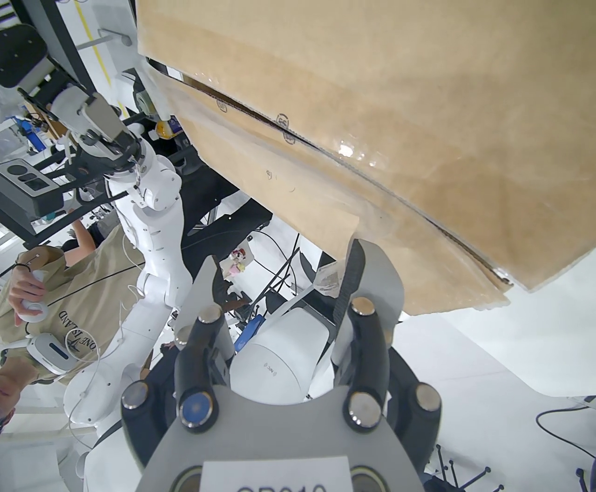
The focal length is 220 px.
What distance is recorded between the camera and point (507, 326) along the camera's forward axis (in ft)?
1.069

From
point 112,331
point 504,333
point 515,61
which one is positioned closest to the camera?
point 515,61

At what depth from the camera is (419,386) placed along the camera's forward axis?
66mm

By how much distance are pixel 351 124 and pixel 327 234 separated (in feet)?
0.366

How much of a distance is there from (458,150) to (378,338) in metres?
0.078

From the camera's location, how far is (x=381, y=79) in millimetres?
88

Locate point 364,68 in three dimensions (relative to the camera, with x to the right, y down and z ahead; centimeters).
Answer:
(3.1, -7.5, 8.9)

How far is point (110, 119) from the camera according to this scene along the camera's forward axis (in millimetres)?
217

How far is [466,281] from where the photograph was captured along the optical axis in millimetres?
120

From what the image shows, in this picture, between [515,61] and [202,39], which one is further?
[202,39]

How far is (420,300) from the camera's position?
0.172 m

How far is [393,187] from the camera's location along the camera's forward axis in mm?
107

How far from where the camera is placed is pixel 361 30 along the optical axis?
0.083m

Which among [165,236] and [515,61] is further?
[165,236]

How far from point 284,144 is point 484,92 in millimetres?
109

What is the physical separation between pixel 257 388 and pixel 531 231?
21.71 inches

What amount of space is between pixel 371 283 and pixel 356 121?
2.93 inches

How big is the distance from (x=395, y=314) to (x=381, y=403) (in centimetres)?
3.5

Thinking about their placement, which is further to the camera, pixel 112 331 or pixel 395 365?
pixel 112 331

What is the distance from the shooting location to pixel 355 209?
0.488 ft

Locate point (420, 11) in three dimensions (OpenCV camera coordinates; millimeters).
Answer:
(46, -82, 69)

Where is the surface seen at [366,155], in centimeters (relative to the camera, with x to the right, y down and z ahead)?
(3.7, -4.4, 10.7)

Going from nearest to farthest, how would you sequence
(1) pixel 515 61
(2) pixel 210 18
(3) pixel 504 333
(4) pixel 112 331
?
(1) pixel 515 61 < (2) pixel 210 18 < (3) pixel 504 333 < (4) pixel 112 331
